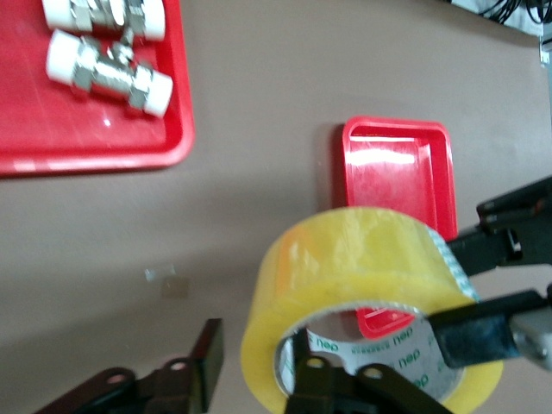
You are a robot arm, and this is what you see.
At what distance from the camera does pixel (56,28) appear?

30.8 cm

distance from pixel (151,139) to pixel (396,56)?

45.6 cm

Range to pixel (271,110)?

44.9 cm

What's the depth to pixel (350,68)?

52.9 cm

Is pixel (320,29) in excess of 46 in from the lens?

No

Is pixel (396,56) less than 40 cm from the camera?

No

